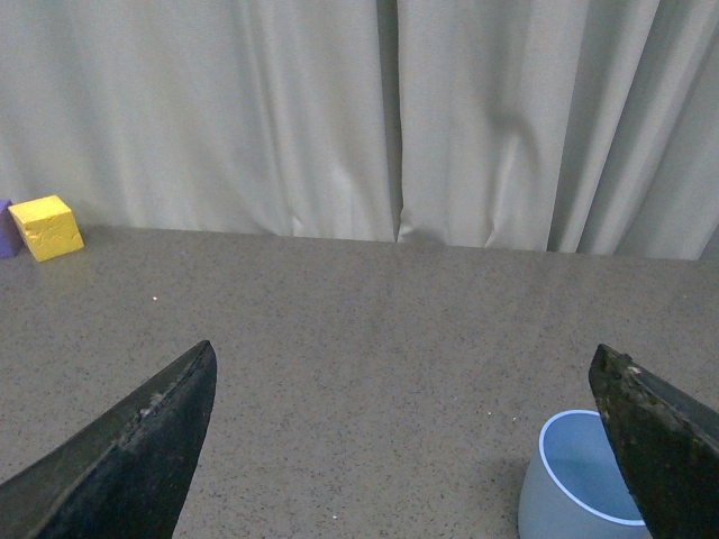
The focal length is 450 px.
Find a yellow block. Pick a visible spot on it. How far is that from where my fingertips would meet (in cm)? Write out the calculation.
Where the fingertips would meet: at (398, 370), depth ≈ 10.2 cm
Yellow block: at (45, 225), depth ≈ 58.4 cm
Ahead = object depth - fingertip depth = 58.4 - 10.2 = 48.2 cm
Right of the fingertips ≈ -42.1 cm
Down from the fingertips ≈ -8.8 cm
Distance = sqrt(ahead^2 + right^2 + down^2) = sqrt(48.2^2 + (-42.1)^2 + (-8.8)^2) = 64.6 cm
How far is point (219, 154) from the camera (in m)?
0.616
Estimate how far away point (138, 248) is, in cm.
64.7
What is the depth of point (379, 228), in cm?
67.9
